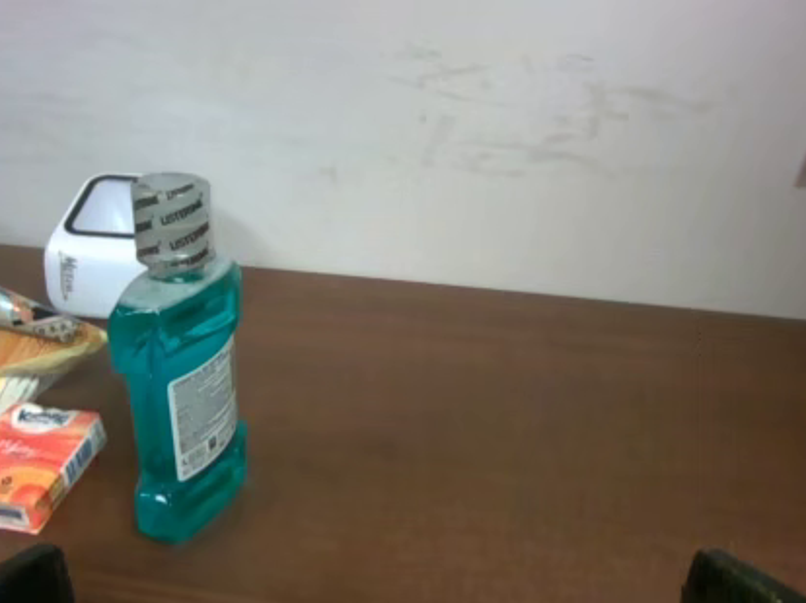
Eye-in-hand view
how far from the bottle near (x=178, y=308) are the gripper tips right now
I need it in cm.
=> 19.3 cm
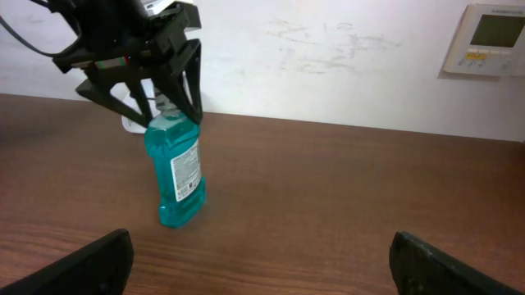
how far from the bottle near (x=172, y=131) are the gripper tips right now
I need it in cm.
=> 19.2 cm
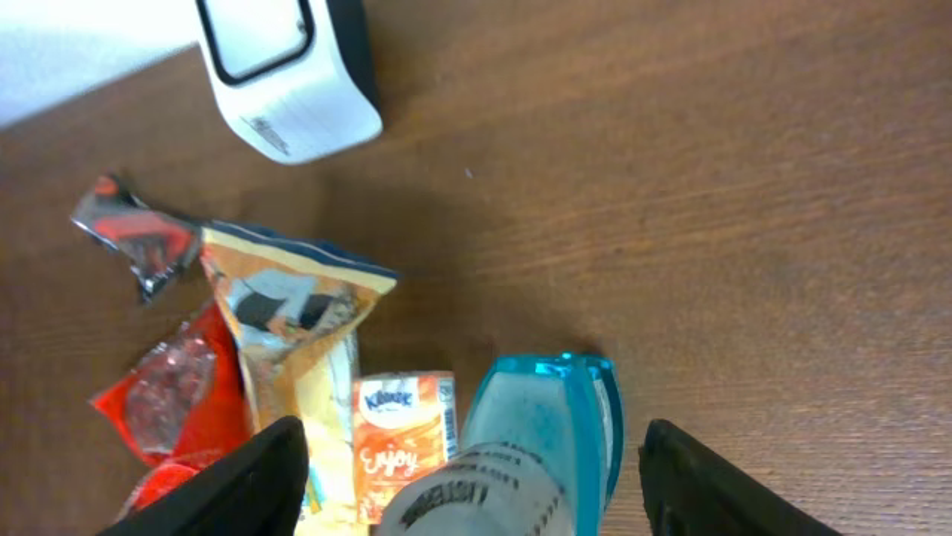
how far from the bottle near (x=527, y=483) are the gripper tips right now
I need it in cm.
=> 1.3 cm
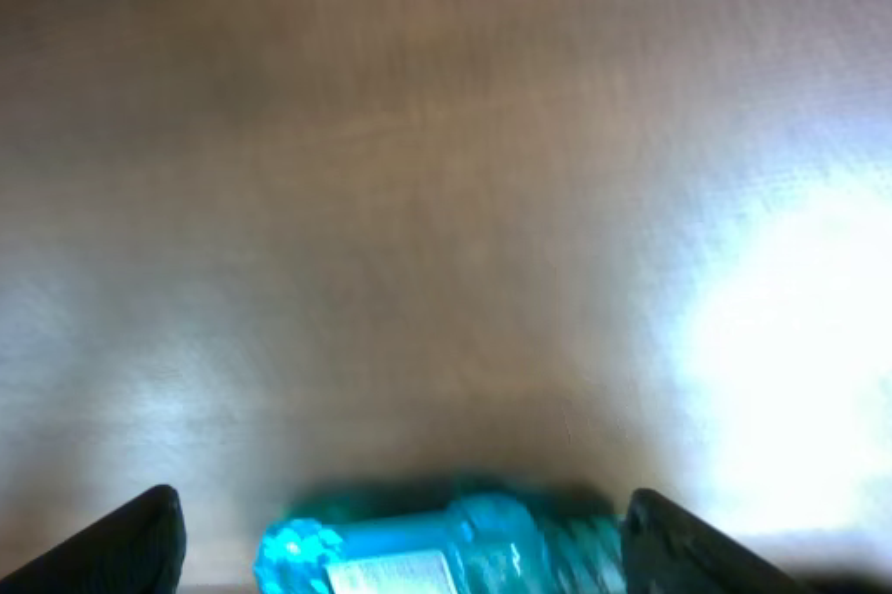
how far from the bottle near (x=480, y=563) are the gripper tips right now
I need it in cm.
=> 15.4 cm
